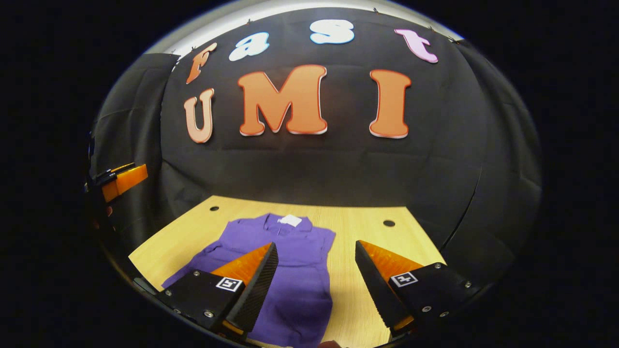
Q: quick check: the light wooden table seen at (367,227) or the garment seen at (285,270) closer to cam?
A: It looks like the garment is nearer.
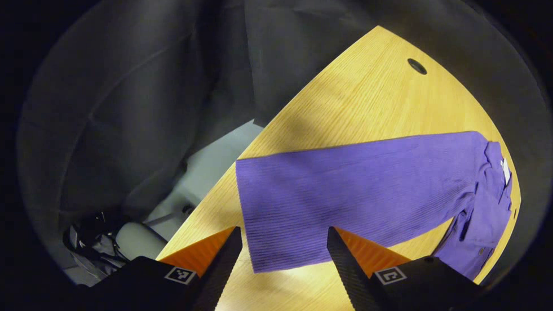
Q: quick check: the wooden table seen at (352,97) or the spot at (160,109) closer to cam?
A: It looks like the wooden table seen at (352,97) is nearer.
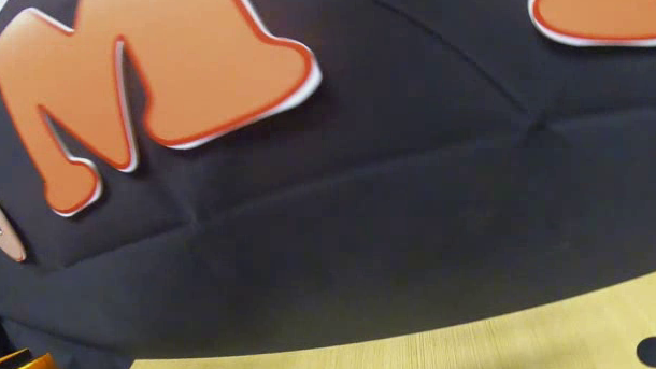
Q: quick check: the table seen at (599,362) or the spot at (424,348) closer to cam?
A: It looks like the table seen at (599,362) is nearer.
